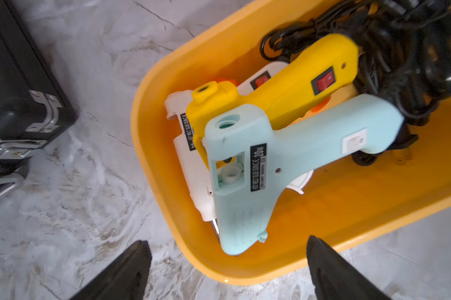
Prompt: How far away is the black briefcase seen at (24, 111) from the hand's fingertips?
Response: I'd put it at 20.3 centimeters.

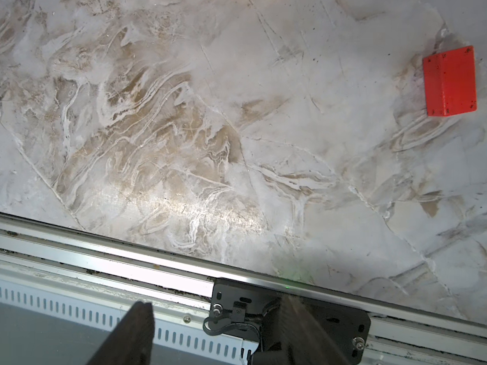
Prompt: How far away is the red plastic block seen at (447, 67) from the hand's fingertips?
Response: I'd put it at 30.2 centimeters.

